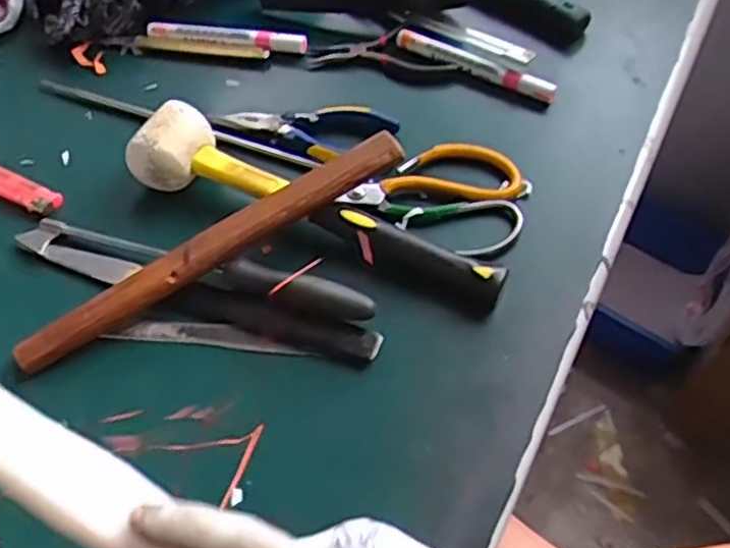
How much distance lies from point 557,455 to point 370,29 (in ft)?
2.734

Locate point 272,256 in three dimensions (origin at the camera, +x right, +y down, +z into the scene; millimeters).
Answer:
(-65, -13, 518)

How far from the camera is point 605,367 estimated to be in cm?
130.1

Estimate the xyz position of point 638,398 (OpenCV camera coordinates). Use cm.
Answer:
(47.3, 21.5, 128.3)

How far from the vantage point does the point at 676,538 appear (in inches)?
45.17

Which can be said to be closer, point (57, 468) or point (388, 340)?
point (57, 468)

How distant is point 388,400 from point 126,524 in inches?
7.75

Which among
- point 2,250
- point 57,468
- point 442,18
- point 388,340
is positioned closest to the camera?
point 57,468

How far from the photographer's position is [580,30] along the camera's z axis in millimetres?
624

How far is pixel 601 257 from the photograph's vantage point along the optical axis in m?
0.506

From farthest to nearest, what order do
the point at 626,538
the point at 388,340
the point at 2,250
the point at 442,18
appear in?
the point at 626,538 > the point at 442,18 > the point at 2,250 > the point at 388,340

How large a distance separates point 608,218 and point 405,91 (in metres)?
0.201

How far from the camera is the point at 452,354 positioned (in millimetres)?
468

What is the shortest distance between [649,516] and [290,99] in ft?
2.969

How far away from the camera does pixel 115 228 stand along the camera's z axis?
53.8 cm

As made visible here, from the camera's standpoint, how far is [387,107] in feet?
2.013

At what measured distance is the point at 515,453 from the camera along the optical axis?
0.430 m

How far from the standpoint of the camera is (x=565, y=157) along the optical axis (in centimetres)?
56.3

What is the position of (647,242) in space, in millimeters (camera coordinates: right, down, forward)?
(544, -60, 1426)

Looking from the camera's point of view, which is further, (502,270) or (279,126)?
(279,126)

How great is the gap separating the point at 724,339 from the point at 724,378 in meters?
0.096

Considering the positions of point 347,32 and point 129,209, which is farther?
point 347,32

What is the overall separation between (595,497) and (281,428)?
88.8cm
